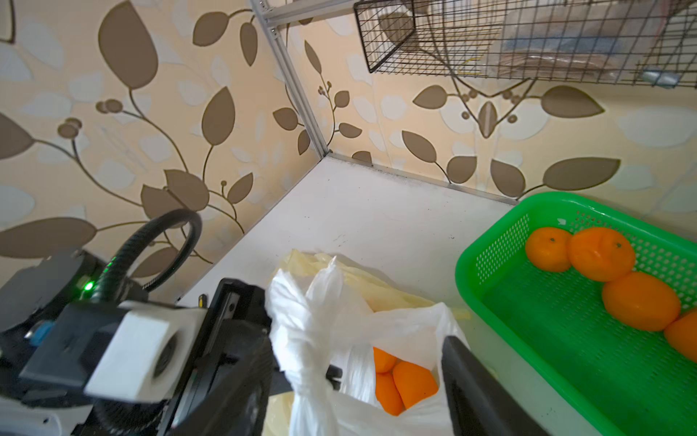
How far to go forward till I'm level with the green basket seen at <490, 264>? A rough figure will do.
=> About 30cm along the axis.
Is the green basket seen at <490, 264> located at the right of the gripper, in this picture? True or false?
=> True.
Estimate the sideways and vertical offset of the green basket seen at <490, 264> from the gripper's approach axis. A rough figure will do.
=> Move 24cm right and 19cm down.
